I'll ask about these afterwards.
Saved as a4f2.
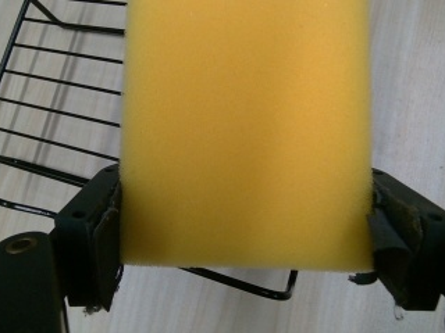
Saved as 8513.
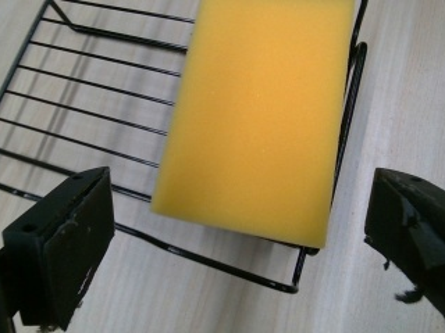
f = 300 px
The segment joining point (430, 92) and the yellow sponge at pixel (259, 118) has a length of 13cm.
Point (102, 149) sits 20cm from the camera.
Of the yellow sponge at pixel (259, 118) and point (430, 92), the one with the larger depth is point (430, 92).
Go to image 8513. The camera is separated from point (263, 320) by 17cm.
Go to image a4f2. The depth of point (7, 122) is 21cm.
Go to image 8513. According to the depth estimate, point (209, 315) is 17cm from the camera.
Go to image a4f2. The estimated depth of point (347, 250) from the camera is 8cm.
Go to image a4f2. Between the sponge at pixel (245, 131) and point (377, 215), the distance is 4cm.
